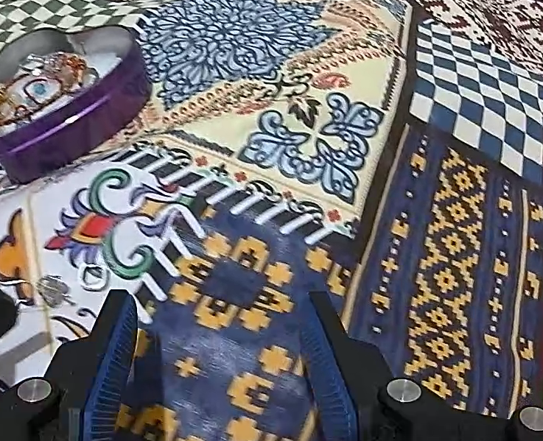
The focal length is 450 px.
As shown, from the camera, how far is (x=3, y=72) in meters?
0.236

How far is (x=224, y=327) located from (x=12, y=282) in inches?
3.23

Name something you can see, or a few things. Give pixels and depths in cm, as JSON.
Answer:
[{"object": "patchwork bedspread", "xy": [449, 89], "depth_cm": 22.0}]

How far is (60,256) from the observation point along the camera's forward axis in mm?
157

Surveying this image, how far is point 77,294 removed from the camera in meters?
0.149

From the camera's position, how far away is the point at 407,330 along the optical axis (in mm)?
152

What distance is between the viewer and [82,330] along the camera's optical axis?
140 millimetres

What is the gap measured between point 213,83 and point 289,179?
0.089 m

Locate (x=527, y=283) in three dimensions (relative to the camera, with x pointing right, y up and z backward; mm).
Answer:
(113, -29, -176)

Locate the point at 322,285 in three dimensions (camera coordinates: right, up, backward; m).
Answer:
(0.019, -0.024, -0.164)

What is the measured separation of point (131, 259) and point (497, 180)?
172mm

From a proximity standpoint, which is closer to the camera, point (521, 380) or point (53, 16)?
point (521, 380)

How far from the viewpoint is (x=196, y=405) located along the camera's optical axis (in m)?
0.125

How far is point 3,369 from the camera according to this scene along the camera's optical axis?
0.418ft

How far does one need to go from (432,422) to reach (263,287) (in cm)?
9.3

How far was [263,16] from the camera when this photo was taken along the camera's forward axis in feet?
0.902

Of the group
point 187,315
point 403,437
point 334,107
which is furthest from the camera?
point 334,107

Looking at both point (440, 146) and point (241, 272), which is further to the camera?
point (440, 146)
